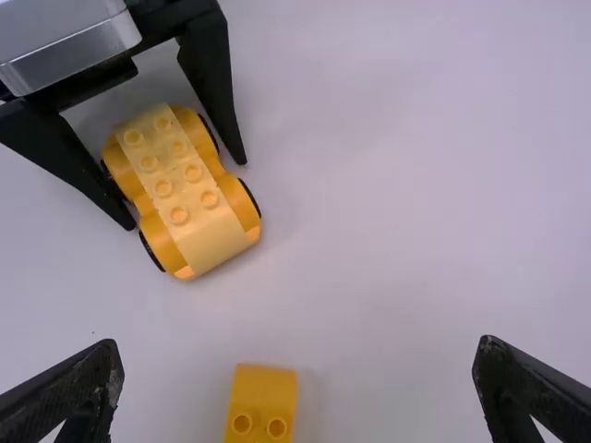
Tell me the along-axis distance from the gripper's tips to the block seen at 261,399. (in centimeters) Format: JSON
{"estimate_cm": 5}

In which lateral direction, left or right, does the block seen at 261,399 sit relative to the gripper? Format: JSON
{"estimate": "left"}

